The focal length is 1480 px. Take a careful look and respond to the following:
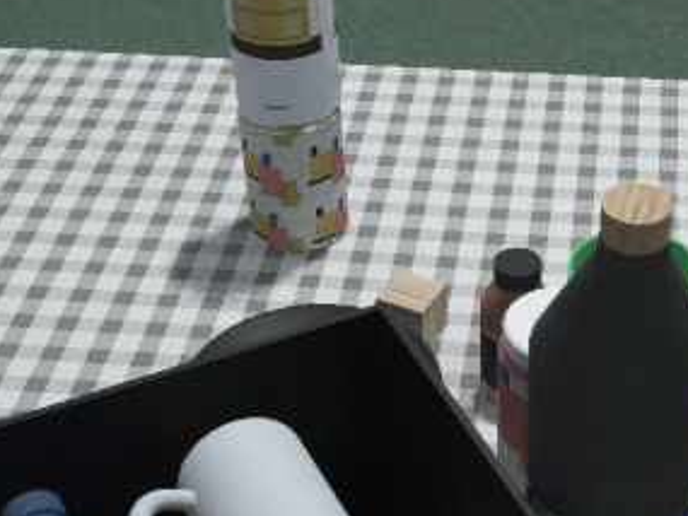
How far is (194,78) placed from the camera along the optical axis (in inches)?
52.51

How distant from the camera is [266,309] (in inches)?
42.04

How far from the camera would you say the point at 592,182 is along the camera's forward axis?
1.17 m

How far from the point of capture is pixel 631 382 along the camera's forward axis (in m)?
0.62

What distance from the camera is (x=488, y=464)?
0.70 metres

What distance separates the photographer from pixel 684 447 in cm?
64.6

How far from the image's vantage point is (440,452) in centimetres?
76.2

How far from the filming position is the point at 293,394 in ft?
2.63
